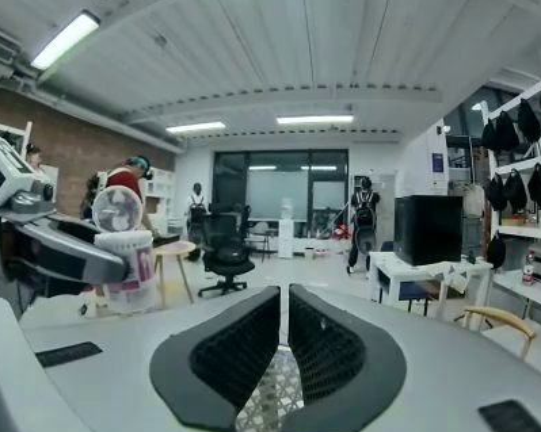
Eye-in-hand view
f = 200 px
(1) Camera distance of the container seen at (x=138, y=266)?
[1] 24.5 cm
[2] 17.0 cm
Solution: 2
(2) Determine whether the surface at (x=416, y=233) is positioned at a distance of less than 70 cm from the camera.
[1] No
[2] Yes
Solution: 1
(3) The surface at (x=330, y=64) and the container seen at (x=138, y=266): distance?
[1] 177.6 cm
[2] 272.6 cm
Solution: 2
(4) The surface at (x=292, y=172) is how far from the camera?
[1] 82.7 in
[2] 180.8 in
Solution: 2
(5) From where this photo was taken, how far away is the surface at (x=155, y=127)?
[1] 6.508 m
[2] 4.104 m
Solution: 2
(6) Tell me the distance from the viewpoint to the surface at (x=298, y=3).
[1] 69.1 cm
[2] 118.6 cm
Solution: 2
